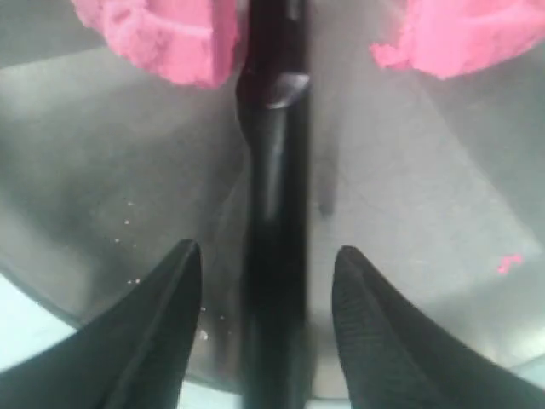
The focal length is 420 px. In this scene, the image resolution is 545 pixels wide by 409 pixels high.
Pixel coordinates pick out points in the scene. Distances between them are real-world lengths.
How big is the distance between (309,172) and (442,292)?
0.059 metres

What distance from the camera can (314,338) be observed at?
0.138m

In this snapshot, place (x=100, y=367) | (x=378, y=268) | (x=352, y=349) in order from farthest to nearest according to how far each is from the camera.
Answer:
(x=378, y=268)
(x=352, y=349)
(x=100, y=367)

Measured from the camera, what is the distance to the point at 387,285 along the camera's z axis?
96 millimetres

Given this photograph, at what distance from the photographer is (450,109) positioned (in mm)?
122

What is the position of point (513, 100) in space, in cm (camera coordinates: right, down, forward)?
(7.0, -2.4, 12.2)

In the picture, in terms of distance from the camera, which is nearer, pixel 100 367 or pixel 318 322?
pixel 100 367

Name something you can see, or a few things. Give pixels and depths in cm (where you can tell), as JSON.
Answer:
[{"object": "plate", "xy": [409, 188], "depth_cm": 12.7}, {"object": "knife", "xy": [272, 170]}]

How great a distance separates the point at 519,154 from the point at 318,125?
0.060 meters

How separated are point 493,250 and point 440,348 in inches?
2.83

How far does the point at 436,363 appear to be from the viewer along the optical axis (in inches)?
2.70

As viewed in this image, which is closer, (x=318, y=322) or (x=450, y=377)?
(x=450, y=377)

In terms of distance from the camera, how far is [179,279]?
0.313 ft

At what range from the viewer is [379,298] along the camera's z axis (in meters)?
0.090

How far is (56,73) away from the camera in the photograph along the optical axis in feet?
0.381

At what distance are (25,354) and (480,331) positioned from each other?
0.502 ft

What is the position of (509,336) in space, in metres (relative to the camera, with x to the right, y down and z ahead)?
(0.079, 0.051, 0.141)

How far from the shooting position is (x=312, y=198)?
12.8 cm
